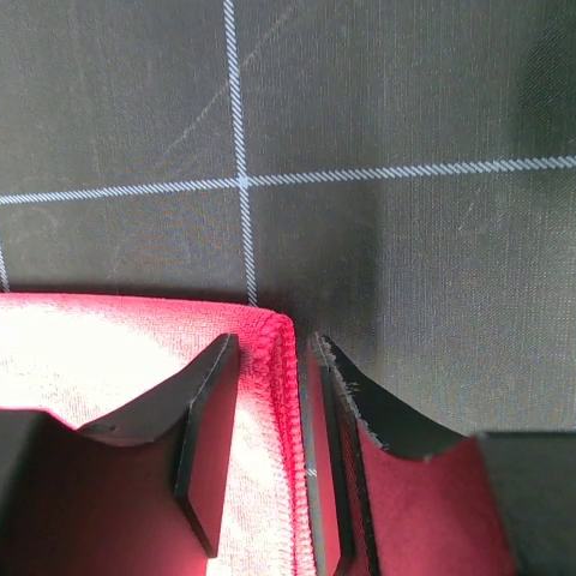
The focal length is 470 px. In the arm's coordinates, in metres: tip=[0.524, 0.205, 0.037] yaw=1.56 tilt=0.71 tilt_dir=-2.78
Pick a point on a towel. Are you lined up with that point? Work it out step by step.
Towel: pixel (75, 357)
Where the gripper would land if it went straight down: (273, 341)
Gap right in the image ≈ -0.080 m
Gap up in the image ≈ -0.016 m
Image right, in the arm's axes = (cos(yaw), sin(yaw)) = (cos(1.56), sin(1.56)) = (0.011, 1.000)
Image up, in the arm's axes = (-sin(yaw), cos(yaw)) = (-1.000, 0.011)
Move = gap right * image right + gap up * image up = -0.080 * (0.011, 1.000) + (-0.016) * (-1.000, 0.011) = (0.015, -0.080) m
Target = tip + move = (0.524, 0.205) + (0.015, -0.080) = (0.539, 0.125) m
Length of the move = sqrt(0.015^2 + (-0.080)^2) = 0.081 m
Lined up (within 0.02 m)? 0.081 >= 0.02, so no
